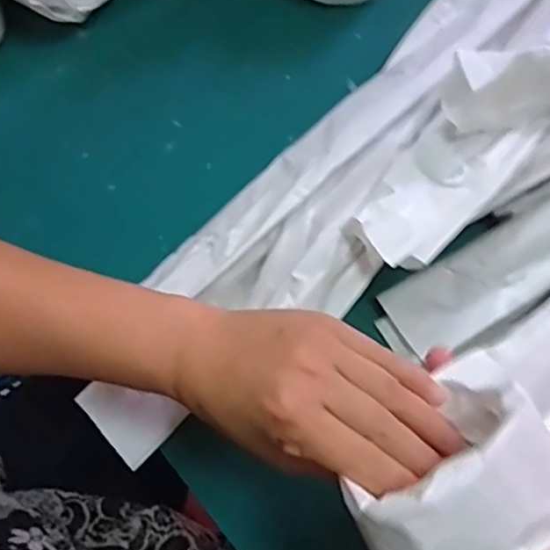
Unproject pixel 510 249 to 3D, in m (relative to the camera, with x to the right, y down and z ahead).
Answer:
(0.151, -0.018, 0.420)

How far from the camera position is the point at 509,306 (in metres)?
0.42

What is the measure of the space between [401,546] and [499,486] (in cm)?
4.4

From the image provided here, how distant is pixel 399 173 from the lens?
0.40 metres

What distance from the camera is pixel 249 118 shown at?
0.47 m

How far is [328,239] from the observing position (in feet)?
1.26

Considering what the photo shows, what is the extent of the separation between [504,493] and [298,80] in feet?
1.08

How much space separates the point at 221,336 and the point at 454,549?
13.3 centimetres

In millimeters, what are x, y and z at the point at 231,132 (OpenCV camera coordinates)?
(-32, -105, 462)

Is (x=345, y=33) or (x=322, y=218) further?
(x=345, y=33)

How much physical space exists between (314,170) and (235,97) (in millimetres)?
110

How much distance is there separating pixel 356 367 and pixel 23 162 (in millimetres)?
309

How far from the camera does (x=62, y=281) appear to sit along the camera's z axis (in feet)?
1.07

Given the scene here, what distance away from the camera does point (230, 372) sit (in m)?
0.30

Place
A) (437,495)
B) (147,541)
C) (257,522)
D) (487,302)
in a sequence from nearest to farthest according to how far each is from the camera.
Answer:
(437,495)
(257,522)
(487,302)
(147,541)

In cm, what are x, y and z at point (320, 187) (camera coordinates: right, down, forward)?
(2.9, -5.6, 40.7)

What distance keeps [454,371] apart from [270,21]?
1.024 ft

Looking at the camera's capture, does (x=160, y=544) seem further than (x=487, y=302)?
Yes

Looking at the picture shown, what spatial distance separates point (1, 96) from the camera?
0.48 metres

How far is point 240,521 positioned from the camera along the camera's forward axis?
1.249 ft

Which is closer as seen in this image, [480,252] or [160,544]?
[480,252]

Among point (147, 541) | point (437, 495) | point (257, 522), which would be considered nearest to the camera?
point (437, 495)

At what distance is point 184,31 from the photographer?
490mm
